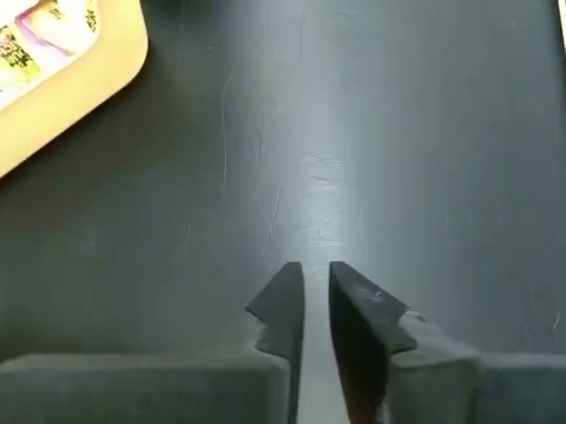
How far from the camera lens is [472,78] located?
0.324m

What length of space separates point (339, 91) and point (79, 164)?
0.215 m

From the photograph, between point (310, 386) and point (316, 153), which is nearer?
point (310, 386)

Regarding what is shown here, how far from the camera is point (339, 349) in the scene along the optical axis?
91 mm

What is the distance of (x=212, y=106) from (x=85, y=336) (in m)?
0.198

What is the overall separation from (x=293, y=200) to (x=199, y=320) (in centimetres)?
11.4

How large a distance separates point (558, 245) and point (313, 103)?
0.740ft

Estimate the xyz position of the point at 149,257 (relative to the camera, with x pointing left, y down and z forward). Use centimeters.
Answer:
(10.0, 3.4, 28.3)

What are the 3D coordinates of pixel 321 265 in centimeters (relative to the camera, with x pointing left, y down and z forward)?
(-2.9, 4.1, 28.9)

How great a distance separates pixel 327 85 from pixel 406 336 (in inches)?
11.08

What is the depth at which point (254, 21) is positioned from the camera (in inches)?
12.63

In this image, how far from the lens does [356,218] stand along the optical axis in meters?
0.297

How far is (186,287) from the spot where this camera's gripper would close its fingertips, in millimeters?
193

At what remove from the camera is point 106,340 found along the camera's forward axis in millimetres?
270

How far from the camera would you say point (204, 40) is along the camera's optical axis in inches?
12.42

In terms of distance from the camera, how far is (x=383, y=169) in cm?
30.5

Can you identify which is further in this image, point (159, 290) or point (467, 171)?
point (467, 171)

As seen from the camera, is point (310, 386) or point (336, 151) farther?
point (336, 151)

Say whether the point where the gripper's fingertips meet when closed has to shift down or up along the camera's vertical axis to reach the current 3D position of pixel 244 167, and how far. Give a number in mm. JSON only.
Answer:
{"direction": "up", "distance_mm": 54}

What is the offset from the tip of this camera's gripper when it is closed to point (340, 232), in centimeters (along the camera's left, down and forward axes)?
(-3.5, -0.3, 18.5)

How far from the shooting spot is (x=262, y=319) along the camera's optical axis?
0.228 feet

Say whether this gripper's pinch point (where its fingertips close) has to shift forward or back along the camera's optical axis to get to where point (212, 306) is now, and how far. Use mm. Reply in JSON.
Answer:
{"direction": "forward", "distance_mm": 170}

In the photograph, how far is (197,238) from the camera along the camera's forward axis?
0.942ft

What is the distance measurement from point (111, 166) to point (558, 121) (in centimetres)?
36.9

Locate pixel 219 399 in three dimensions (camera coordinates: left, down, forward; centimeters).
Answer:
(0.6, 1.7, 3.5)
